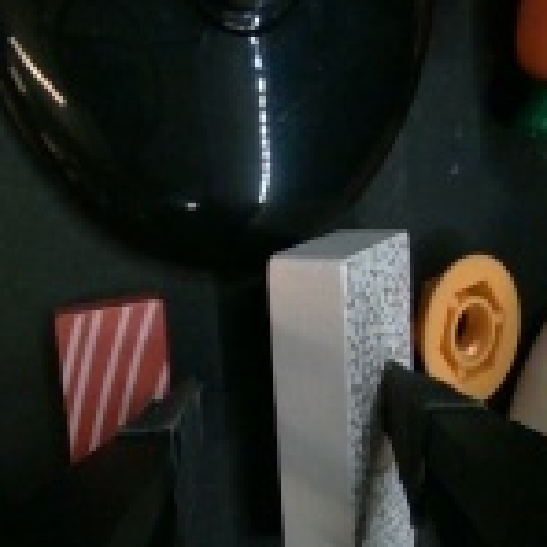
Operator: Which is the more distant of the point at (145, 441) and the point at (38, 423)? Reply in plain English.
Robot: Between the point at (145, 441) and the point at (38, 423), the one lying at greater depth is the point at (38, 423).
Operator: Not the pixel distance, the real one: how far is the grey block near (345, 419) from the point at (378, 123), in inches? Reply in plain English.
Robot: Taking depth into account, the grey block near (345, 419) and the point at (378, 123) are 2.2in apart.
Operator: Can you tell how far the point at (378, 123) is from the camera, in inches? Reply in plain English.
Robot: In this image, the depth of the point at (378, 123) is roughly 5.7in.
